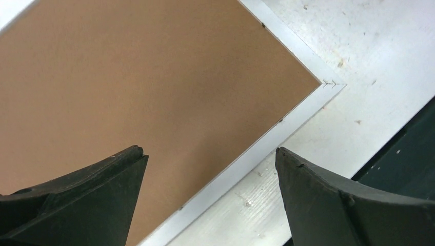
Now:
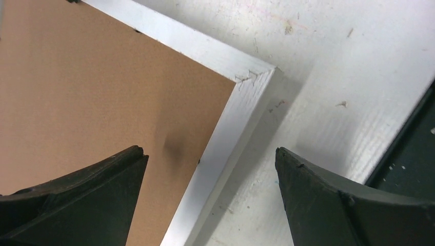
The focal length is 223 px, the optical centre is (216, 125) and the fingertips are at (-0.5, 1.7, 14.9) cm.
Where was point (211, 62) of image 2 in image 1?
[310, 66]
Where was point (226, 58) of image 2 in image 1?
[321, 67]
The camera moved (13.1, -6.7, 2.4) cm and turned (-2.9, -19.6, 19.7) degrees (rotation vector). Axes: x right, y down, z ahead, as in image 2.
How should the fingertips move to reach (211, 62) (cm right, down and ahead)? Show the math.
In image 1: (310, 66)
Lens distortion: small
Without the rotation = (310, 66) rotated by (2.9, 19.6, -19.7) degrees = (384, -12)
Shift in x = 384 - 211 = 173 px
Pixels from centre = 384 - 216 = 168 px
Depth = (focal length × move right - pixels from centre × move ahead) / shift = (223 × 13.1 - 168 × 2.4) / 173 = (2921.3 - 403.2) / 173 = 2518.1 / 173 = 14.6 cm
Right of the camera = (x - centre x) × depth / focal length = (211 - 216) × 14.6 / 223 = -0.3 cm
Down from the camera = (y - centre y) × depth / focal length = (62 - 125) × 14.6 / 223 = -4.1 cm
From the fingertips = (right, down, depth) - fingertips = (-0.3, -4.1, 14.6) - (-0.5, 1.7, 14.9) = (0.2, -5.8, -0.3) cm
Would the fingertips close on that exact spot? no
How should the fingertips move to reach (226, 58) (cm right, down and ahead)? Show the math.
In image 1: (321, 67)
Lens distortion: small
Without the rotation = (321, 67) rotated by (2.9, 19.6, -19.7) degrees = (400, -18)
Shift in x = 400 - 226 = 174 px
Pixels from centre = 400 - 216 = 184 px
Depth = (focal length × move right - pixels from centre × move ahead) / shift = (223 × 13.1 - 184 × 2.4) / 174 = (2921.3 - 441.6) / 174 = 2479.7 / 174 = 14.3 cm
Right of the camera = (x - centre x) × depth / focal length = (226 - 216) × 14.3 / 223 = 0.6 cm
Down from the camera = (y - centre y) × depth / focal length = (58 - 125) × 14.3 / 223 = -4.3 cm
From the fingertips = (right, down, depth) - fingertips = (0.6, -4.3, 14.3) - (-0.5, 1.7, 14.9) = (1.1, -6.0, -0.6) cm
Would the fingertips close on that exact spot? no
